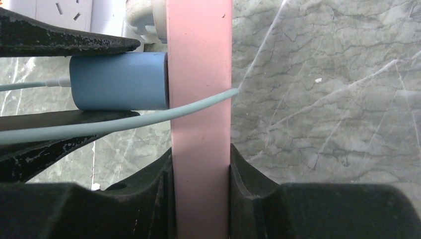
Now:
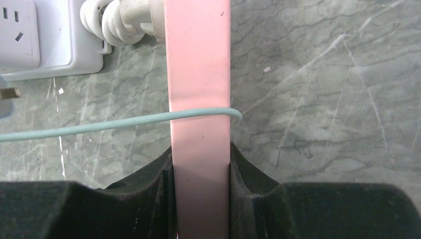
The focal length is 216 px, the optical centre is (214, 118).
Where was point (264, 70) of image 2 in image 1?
[316, 80]
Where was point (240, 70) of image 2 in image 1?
[291, 77]
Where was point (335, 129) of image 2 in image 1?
[375, 143]
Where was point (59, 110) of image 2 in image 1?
hidden
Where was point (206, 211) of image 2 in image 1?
moved
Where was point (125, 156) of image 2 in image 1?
[162, 141]
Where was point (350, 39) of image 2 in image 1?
[402, 64]
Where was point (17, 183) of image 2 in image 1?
on the gripper
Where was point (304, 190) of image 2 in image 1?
on the gripper
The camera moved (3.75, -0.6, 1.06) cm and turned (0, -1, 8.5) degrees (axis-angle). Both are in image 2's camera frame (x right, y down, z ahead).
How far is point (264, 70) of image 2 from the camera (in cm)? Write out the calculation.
Same point in image 1: (316, 80)
Lens distortion: small
Corrected for the turn = (316, 80) rotated by (0, 1, -8.5) degrees = (314, 65)
Parallax in x = 314 - 264 = 50 px
Pixels from centre = 314 - 214 = 100 px
Depth = (focal length · move right - pixels from centre · move ahead) / parallax = (216 · 3.75 - 100 · 1.06) / 50 = (810 - 106) / 50 = 704 / 50 = 14.1 cm
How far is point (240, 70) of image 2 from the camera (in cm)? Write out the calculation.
Same point in image 1: (291, 77)
Lens distortion: small
Corrected for the turn = (291, 77) rotated by (0, 1, -8.5) degrees = (288, 65)
Parallax in x = 288 - 240 = 48 px
Pixels from centre = 288 - 214 = 74 px
Depth = (focal length · move right - pixels from centre · move ahead) / parallax = (216 · 3.75 - 74 · 1.06) / 48 = (810 - 78.44) / 48 = 731.56 / 48 = 15.2 cm
